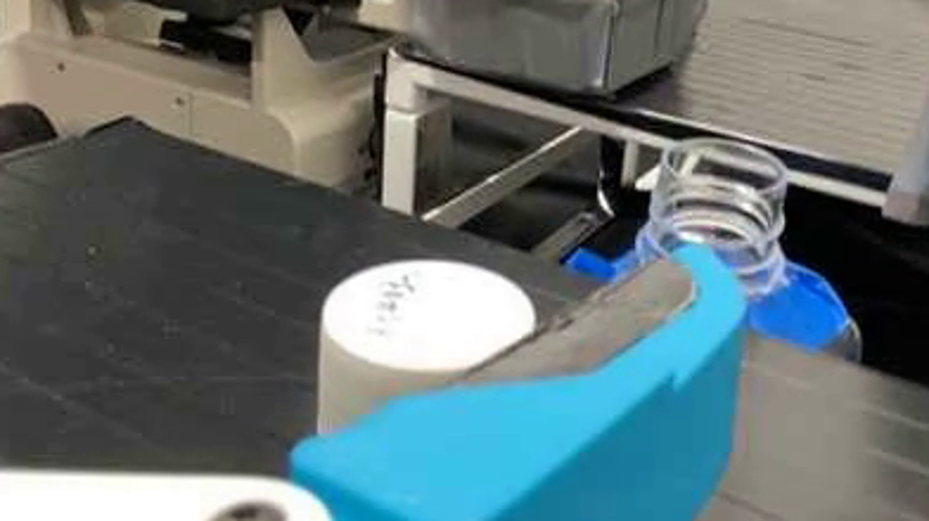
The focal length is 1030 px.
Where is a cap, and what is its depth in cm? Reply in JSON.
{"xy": [425, 323], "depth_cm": 18.1}
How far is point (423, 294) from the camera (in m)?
0.189
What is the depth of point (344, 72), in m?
0.472
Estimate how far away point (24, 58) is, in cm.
51.6
